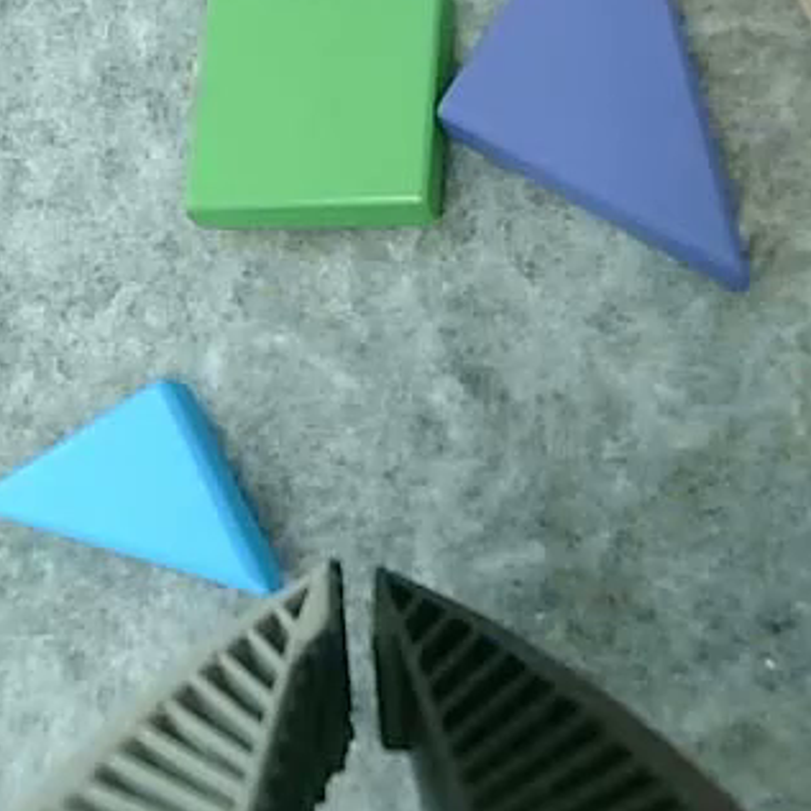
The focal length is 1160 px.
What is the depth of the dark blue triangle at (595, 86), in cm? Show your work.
True span ≈ 3.3 cm
Endpoints: (446, 131), (691, 58)
Span in the image = √((691 − 446)² + (131 − 58)²) = 256 px
Depth = focal length × true span / span in the image = 1160 × 3.3 / 256 = 15.0 cm
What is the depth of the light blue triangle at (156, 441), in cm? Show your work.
True span ≈ 2.4 cm
Endpoints: (123, 553), (175, 379)
Span in the image = √((175 − 123)² + (553 − 379)²) = 182 px
Depth = focal length × true span / span in the image = 1160 × 2.4 / 182 = 15.3 cm
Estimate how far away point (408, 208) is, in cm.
15.6
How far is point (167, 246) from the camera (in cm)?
16.7
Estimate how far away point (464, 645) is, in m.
0.112
